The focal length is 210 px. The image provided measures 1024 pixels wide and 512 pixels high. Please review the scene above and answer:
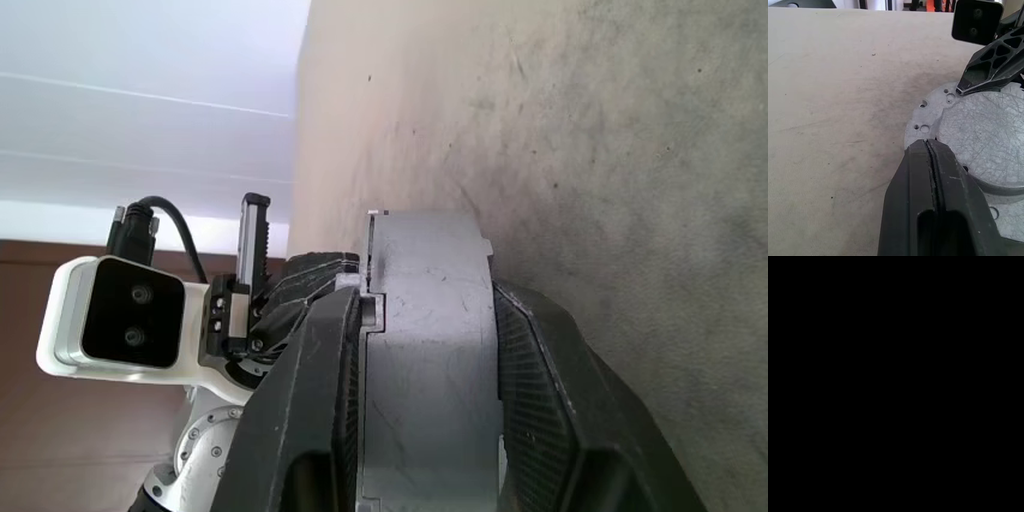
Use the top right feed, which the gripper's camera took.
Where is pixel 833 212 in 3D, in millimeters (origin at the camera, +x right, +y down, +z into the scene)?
(-34, 46, 115)

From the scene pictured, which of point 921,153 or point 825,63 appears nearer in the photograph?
point 921,153

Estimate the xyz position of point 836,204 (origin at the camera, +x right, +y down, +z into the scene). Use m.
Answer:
(-0.033, 0.044, 0.119)

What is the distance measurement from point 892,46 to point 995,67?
21.0 centimetres

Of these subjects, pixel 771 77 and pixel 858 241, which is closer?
pixel 858 241

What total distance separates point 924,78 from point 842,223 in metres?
0.172

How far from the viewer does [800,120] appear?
0.178 m

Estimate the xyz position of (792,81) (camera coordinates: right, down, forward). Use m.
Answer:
(-0.112, -0.050, 0.230)

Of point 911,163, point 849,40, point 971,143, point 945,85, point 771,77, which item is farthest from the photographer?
point 849,40

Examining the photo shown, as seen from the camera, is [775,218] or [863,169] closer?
[775,218]

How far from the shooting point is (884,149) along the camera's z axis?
151 millimetres

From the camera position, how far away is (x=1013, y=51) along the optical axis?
4.86 inches

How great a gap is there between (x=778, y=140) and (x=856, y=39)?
9.21 inches

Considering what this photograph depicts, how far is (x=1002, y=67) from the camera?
0.121m

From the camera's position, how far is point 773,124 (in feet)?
0.570

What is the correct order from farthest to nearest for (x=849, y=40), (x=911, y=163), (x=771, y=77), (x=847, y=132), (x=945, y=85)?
(x=849, y=40)
(x=771, y=77)
(x=847, y=132)
(x=945, y=85)
(x=911, y=163)

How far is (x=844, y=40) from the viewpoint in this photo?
33.2 centimetres

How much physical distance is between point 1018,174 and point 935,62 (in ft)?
0.667

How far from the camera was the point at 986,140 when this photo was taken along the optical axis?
10.0 centimetres

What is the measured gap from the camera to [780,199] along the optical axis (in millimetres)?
121

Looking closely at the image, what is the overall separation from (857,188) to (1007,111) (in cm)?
9.5

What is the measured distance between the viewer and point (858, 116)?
0.181 meters

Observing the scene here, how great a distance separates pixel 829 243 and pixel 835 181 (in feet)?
0.121
